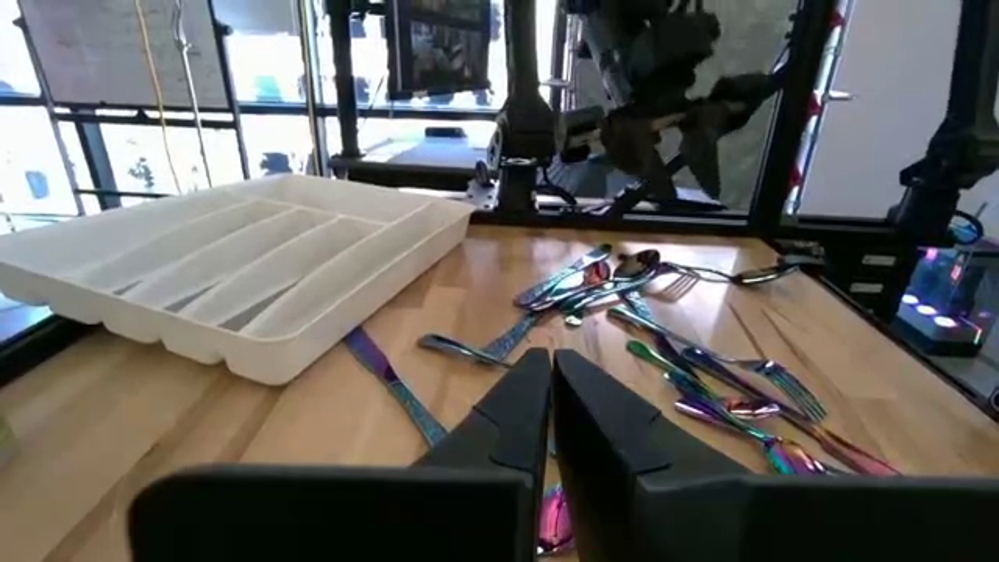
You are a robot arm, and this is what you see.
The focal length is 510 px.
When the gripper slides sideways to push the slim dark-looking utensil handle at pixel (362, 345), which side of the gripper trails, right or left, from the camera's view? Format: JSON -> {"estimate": "right"}
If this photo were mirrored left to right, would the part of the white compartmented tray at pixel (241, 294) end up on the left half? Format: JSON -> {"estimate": "no"}
